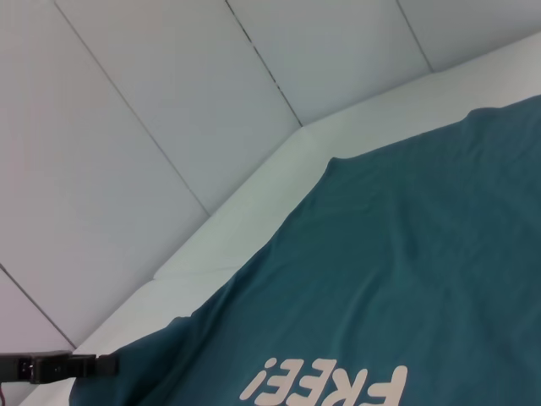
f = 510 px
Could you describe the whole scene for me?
A dark teal piece of fabric, which looks like a shirt, is spread out on a white surface with pale lettering near the bottom of the view. Behind it are plain, light grey panels separated by thin dark lines. A black gripper-like part pokes in at the lower left.
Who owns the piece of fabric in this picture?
Can't tell from the photo.
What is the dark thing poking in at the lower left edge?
Part of a black gripper, it seems.
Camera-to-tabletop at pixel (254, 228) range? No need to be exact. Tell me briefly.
Maybe 89 cm.
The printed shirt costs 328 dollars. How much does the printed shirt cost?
The printed shirt costs 328 dollars.
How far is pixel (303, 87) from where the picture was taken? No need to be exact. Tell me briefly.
128 cm.
